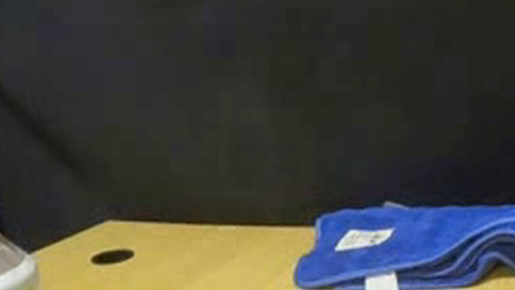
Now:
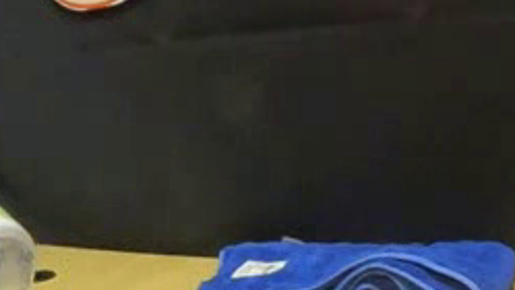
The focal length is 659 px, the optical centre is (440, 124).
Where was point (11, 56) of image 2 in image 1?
[73, 19]
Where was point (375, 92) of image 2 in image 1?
[491, 40]
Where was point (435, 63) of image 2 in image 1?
out of view
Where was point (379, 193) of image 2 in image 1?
[496, 151]
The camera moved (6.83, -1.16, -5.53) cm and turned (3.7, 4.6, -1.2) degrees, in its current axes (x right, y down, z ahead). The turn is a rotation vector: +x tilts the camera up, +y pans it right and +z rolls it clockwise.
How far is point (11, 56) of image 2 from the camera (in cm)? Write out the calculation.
Same point in image 1: (73, 19)
Lens distortion: too large to triangulate
Estimated depth: about 83.3 cm
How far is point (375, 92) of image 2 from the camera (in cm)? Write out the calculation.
Same point in image 1: (491, 40)
Lens distortion: too large to triangulate
Estimated depth: about 68.8 cm
